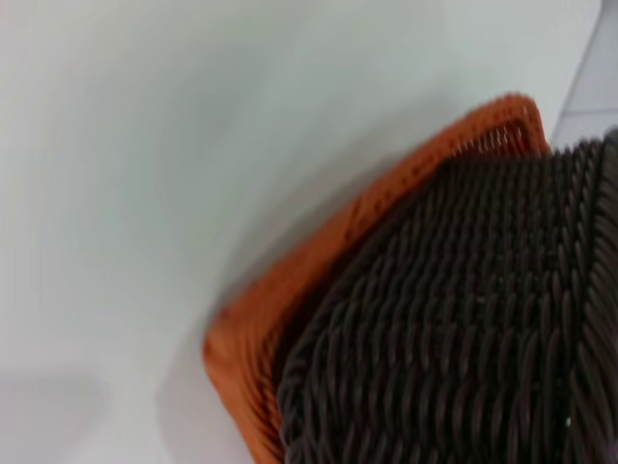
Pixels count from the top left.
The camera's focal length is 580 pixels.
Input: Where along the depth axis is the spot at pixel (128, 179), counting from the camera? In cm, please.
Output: 29.2 centimetres.
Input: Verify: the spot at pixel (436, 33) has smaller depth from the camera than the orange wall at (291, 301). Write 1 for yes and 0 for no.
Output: 0
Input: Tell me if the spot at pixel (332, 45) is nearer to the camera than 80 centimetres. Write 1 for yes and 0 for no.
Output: 1
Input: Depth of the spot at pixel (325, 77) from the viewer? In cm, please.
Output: 38.1 centimetres.
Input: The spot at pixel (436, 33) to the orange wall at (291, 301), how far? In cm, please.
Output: 28.0 centimetres.
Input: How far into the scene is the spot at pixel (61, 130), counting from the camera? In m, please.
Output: 0.268 metres.
